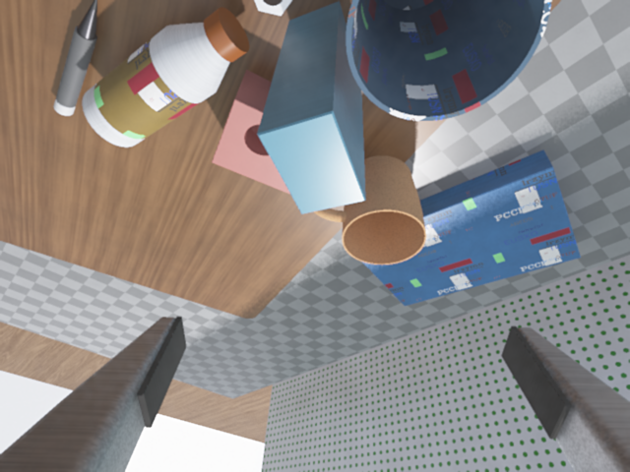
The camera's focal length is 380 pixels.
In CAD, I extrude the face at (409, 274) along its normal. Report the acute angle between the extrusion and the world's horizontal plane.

90°

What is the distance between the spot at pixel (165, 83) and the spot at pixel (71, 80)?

101 millimeters

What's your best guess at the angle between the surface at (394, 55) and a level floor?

84°

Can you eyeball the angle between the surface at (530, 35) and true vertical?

5°

